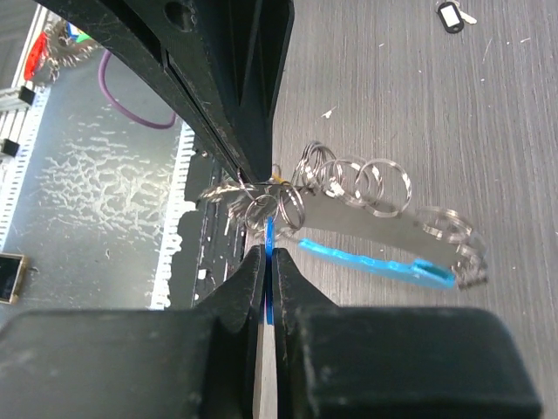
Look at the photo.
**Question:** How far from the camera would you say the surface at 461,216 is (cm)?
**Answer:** 37.7

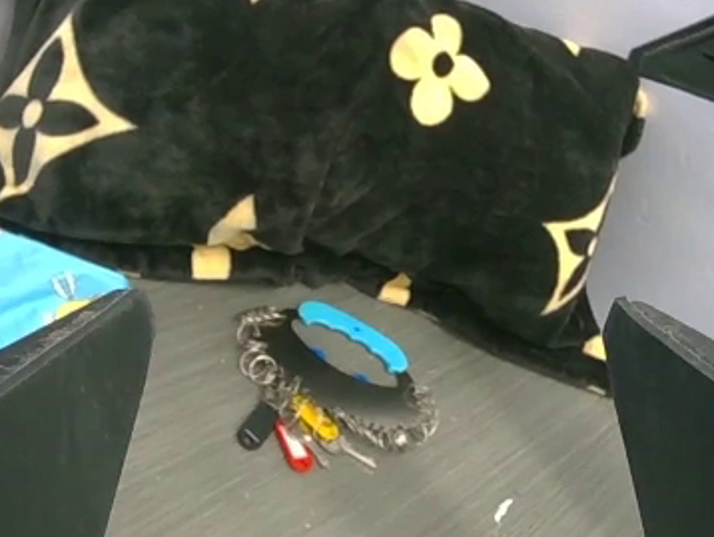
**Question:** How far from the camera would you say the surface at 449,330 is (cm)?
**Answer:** 82.3

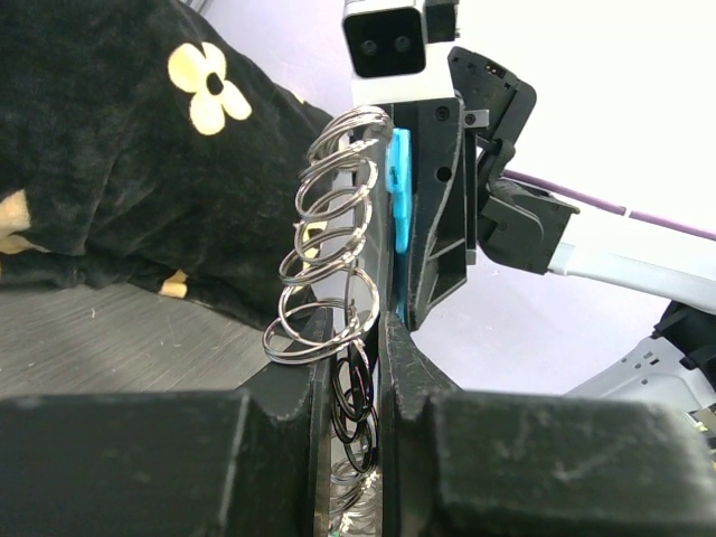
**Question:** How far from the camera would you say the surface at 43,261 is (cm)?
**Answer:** 39.9

